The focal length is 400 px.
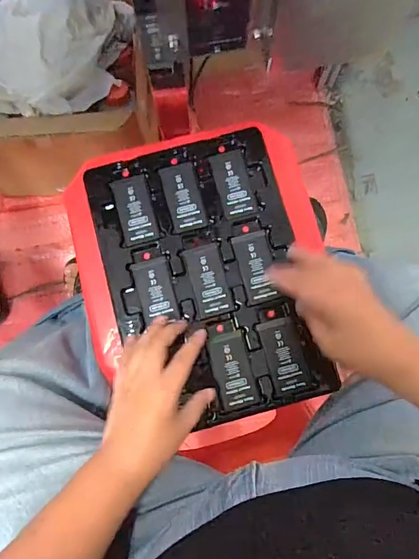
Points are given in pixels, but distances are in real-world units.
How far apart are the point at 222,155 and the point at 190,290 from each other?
172 millimetres

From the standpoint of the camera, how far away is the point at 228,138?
0.50m

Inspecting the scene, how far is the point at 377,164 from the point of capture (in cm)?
101.2

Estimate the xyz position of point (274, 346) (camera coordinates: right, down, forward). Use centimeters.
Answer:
(7.5, 7.8, 46.7)

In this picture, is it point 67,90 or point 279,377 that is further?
point 67,90

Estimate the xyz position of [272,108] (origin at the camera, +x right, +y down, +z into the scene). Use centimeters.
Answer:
(15.9, -42.8, 101.4)

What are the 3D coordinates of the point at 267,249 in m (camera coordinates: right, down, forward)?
(0.069, -0.035, 0.485)

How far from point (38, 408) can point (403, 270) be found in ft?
1.61

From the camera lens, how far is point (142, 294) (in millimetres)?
475

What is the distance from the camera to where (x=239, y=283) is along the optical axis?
0.48 metres

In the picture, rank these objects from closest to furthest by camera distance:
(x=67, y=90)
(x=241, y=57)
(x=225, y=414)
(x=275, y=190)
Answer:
(x=225, y=414), (x=275, y=190), (x=67, y=90), (x=241, y=57)

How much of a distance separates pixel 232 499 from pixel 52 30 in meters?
0.73

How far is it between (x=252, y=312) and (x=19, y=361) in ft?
0.92

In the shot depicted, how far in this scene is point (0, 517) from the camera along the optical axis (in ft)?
1.20

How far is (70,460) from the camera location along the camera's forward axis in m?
0.40

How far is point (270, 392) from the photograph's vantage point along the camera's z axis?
0.46 m

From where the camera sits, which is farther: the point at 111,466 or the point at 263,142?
the point at 263,142

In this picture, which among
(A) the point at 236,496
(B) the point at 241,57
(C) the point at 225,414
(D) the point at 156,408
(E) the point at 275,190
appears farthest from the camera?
(B) the point at 241,57

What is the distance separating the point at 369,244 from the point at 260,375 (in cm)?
69.2

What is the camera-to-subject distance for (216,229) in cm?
48.8

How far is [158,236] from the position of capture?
48.8 cm

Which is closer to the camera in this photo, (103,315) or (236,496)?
(236,496)

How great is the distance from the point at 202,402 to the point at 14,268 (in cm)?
70.5
